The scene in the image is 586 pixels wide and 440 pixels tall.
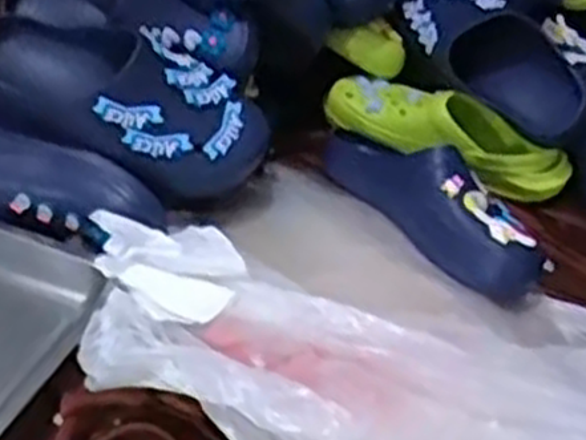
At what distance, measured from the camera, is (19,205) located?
95.3 centimetres

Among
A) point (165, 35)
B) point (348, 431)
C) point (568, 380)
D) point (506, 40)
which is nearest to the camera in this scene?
point (348, 431)

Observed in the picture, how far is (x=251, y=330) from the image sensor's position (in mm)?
861

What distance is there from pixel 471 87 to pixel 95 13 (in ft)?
1.412

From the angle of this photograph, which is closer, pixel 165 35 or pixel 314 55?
pixel 165 35

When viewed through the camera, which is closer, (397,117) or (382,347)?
(382,347)

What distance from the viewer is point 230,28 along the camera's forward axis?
3.333 feet

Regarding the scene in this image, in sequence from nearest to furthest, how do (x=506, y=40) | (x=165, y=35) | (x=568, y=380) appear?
(x=568, y=380) → (x=165, y=35) → (x=506, y=40)

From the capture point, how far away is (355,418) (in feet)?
2.554

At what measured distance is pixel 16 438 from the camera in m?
0.839

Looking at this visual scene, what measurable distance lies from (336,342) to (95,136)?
30.7cm

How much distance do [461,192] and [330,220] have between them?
0.440 ft

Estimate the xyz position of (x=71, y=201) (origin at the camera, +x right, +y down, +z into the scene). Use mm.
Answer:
(-211, -18, 934)

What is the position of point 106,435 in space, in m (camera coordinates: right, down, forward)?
(-0.155, 0.179, 0.814)

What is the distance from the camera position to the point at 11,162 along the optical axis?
3.112ft

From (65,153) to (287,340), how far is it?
28.7cm

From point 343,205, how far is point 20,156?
0.325 metres

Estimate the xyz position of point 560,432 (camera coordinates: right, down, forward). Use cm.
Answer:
(22.5, 17.9, 82.8)

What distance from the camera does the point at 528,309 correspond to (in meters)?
0.977

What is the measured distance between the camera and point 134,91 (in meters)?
0.954

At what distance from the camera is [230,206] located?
1.052m

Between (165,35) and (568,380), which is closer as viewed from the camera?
(568,380)

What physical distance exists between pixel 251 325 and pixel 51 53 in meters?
0.334
